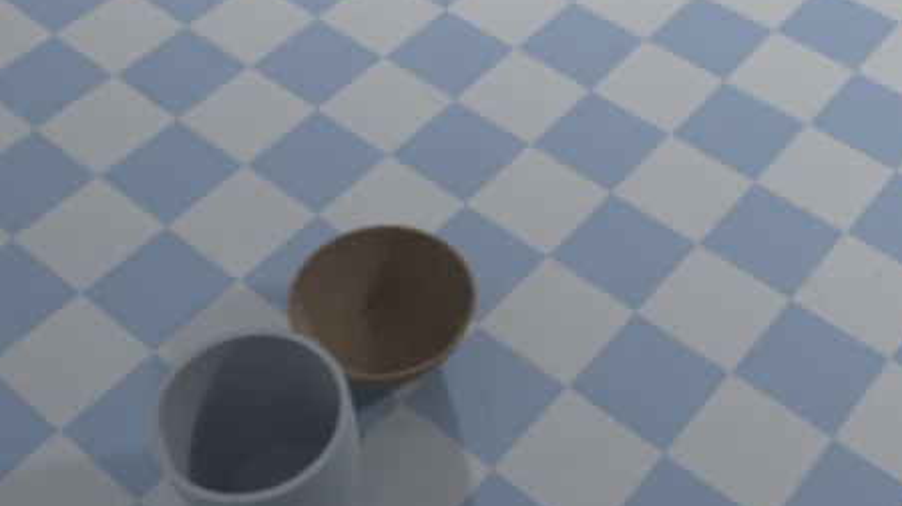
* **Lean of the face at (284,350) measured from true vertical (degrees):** 1°
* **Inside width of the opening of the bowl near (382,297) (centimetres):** 8 centimetres
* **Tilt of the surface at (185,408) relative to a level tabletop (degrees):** 88°
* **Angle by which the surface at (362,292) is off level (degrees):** 60°
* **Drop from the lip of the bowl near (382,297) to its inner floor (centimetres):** 4 centimetres
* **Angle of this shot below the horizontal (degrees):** 52°
